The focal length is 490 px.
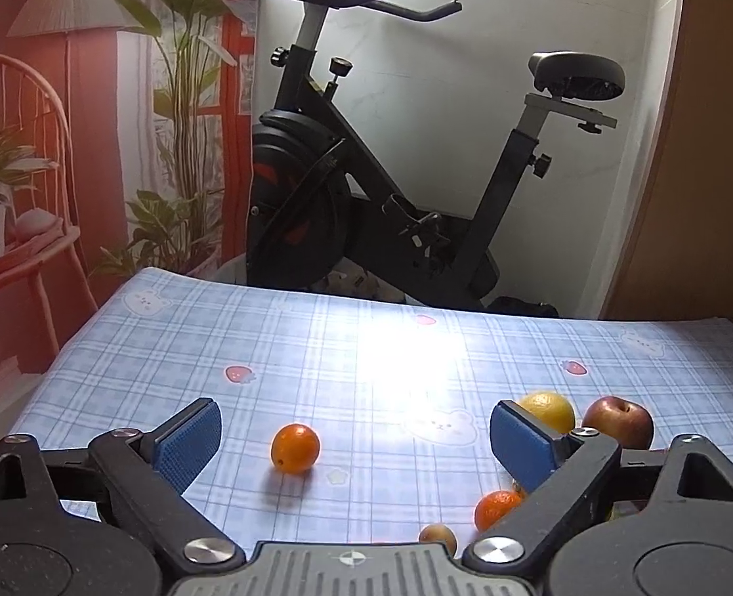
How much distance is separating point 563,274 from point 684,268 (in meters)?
0.70

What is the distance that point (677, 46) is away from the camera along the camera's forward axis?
50.0 cm

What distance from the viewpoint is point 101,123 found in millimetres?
738

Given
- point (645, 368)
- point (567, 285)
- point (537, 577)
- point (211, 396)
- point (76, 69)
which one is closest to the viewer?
point (537, 577)

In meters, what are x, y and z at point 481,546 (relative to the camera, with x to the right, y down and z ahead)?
(0.017, 0.035, 0.062)

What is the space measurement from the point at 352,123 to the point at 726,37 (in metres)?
1.09

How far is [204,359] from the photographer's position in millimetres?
453

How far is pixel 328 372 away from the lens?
0.46 m

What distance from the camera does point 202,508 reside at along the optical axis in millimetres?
312

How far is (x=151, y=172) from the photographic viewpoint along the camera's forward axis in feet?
2.92

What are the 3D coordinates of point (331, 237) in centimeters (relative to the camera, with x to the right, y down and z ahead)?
(-9.2, -15.6, 126.0)

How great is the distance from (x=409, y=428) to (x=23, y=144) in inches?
27.93

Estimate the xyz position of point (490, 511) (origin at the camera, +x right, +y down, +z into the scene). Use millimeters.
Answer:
(84, 144, 300)

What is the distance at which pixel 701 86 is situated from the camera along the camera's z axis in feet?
1.67

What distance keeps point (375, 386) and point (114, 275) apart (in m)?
0.68

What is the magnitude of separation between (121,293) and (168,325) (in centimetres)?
9.8

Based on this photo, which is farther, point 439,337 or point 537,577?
point 439,337

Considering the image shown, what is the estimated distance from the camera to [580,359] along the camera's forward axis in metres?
0.51

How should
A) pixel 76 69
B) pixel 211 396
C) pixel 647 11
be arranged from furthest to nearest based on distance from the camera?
pixel 647 11 > pixel 76 69 > pixel 211 396

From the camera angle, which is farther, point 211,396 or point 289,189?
point 289,189

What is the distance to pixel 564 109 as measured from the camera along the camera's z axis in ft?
2.89

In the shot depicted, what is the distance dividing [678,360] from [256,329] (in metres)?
0.51

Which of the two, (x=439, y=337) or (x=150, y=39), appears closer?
(x=439, y=337)
